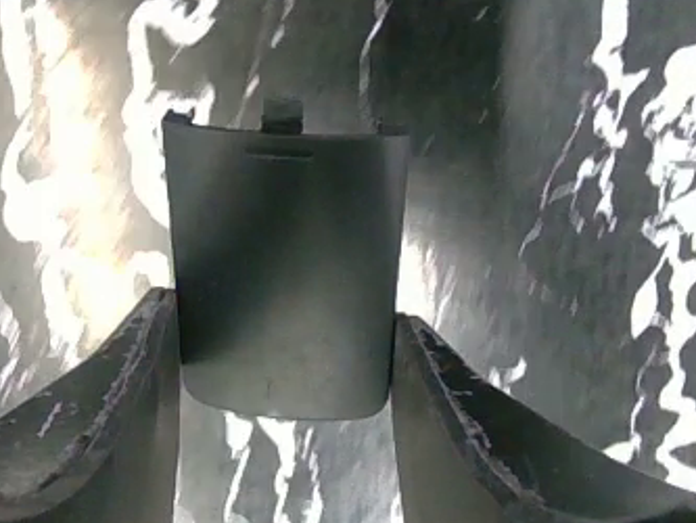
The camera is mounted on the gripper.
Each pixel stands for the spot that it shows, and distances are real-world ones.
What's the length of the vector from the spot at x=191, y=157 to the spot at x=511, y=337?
approx. 0.136 metres

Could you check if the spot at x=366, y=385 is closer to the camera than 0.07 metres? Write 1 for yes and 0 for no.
0

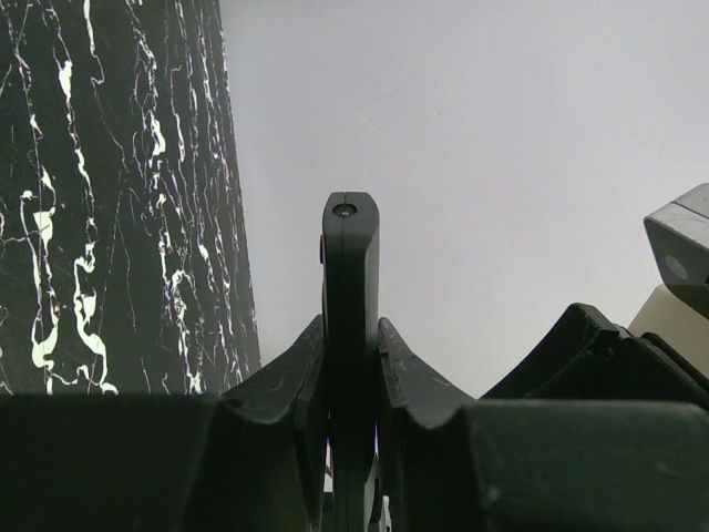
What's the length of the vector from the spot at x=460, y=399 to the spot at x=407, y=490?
approx. 0.022 metres

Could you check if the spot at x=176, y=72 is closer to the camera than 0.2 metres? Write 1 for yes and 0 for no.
0

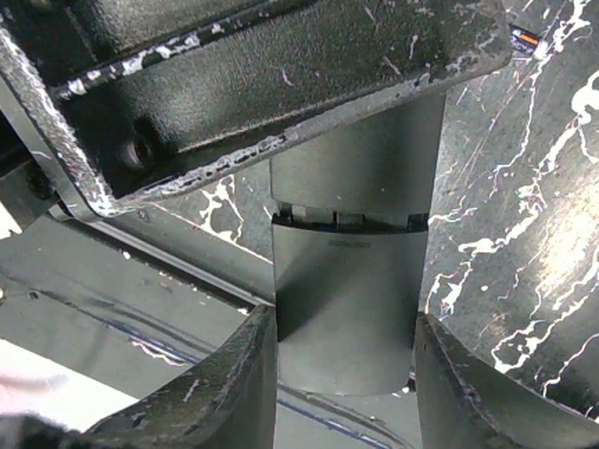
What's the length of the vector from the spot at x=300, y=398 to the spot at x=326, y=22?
approx. 0.341 metres

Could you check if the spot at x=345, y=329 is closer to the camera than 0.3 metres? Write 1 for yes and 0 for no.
1

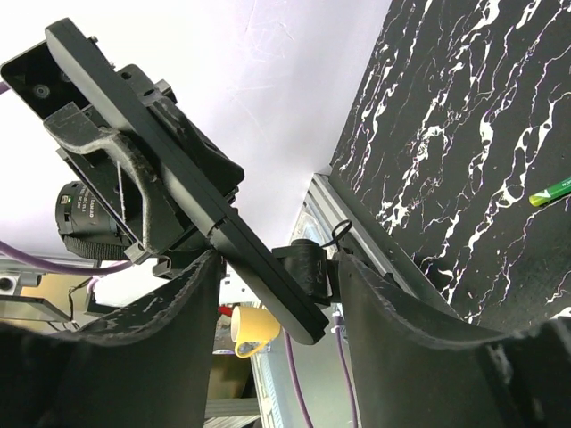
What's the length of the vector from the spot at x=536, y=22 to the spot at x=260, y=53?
approx. 0.412 metres

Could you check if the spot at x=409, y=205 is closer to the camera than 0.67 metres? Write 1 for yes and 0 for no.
1

